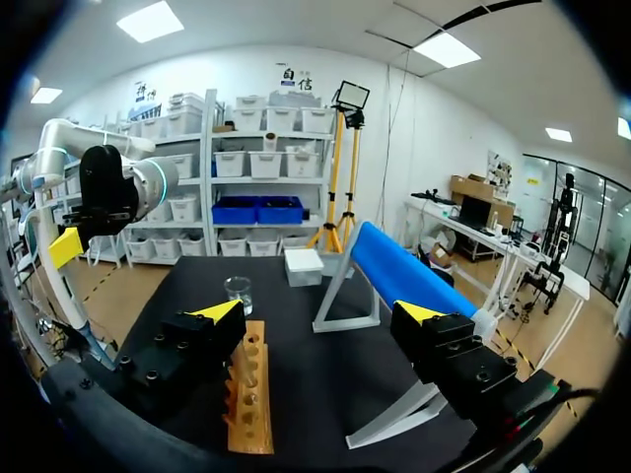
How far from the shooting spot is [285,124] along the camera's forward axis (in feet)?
5.538

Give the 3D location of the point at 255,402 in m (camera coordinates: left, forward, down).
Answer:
(0.083, 0.192, 0.226)

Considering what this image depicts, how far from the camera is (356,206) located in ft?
8.560

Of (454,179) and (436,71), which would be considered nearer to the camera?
(436,71)

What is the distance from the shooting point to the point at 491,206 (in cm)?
143.2

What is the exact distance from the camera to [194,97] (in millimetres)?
1415

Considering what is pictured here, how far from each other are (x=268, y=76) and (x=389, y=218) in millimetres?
2416

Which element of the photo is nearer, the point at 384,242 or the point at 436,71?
the point at 384,242

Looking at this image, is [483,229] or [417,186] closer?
[483,229]

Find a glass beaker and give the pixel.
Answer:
[238,294]

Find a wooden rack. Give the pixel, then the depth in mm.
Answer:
(251, 394), 204 mm

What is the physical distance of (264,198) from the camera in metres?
2.245

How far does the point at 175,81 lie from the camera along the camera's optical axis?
156.7cm

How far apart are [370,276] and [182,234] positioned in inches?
91.00

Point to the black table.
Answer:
(301, 330)

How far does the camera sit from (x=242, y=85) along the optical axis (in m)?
1.830

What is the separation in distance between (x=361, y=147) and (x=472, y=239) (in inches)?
83.42

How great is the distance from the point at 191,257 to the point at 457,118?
383.2 centimetres

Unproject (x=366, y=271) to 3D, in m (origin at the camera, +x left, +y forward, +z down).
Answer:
(-0.072, 0.311, 0.064)

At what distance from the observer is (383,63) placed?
2.027m
